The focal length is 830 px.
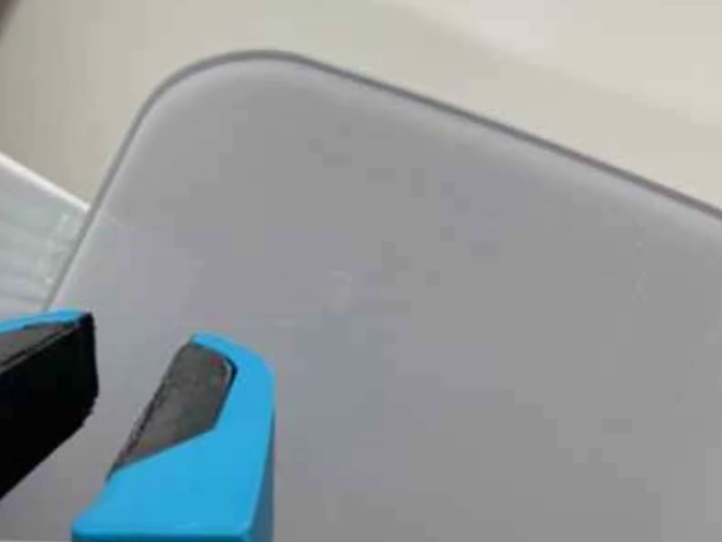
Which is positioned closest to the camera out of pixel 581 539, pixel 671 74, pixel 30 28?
pixel 581 539

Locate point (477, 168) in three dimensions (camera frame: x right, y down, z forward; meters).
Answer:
(0.035, -0.031, 0.251)

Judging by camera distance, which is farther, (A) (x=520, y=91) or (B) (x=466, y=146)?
(A) (x=520, y=91)

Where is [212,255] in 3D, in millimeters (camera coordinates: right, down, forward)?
(-45, -5, 252)

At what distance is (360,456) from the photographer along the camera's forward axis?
243 mm

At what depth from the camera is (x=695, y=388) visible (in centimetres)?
23.8

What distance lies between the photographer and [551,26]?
902 mm

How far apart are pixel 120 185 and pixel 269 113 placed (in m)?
0.050

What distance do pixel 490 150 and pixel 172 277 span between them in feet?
0.341

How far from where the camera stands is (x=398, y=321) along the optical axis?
24.7cm

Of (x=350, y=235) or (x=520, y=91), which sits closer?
(x=350, y=235)

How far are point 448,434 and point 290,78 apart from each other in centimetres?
11.8

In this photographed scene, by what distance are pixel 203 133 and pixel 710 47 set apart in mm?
665

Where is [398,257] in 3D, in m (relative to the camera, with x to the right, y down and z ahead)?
(0.011, -0.004, 0.249)

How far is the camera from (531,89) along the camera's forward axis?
0.906 meters

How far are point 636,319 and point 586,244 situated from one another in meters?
0.026

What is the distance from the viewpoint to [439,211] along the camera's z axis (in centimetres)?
25.0

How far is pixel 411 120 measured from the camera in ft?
0.833

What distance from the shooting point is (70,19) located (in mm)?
983

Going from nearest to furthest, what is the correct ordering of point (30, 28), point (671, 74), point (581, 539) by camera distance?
1. point (581, 539)
2. point (671, 74)
3. point (30, 28)

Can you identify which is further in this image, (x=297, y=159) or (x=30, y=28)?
(x=30, y=28)

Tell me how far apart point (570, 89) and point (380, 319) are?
67.9 centimetres

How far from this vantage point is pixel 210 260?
0.252 meters
